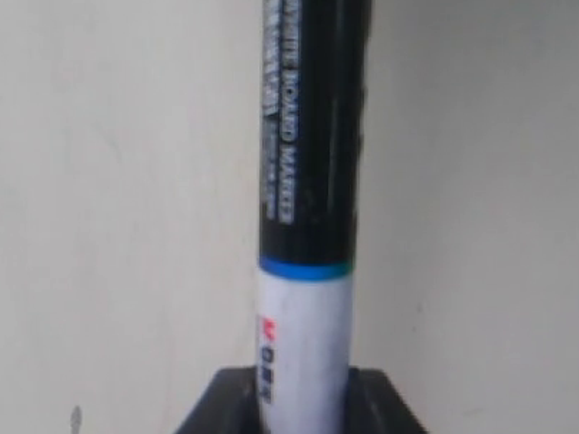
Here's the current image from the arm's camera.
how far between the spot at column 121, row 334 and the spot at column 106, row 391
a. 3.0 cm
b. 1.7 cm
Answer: b
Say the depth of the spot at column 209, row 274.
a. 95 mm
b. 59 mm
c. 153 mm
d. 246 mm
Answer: c
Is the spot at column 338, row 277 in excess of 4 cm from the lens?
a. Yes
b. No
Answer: a
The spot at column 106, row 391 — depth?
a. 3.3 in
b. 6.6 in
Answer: b
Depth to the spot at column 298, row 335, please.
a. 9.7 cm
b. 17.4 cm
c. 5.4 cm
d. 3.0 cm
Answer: a
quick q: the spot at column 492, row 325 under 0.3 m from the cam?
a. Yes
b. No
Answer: a
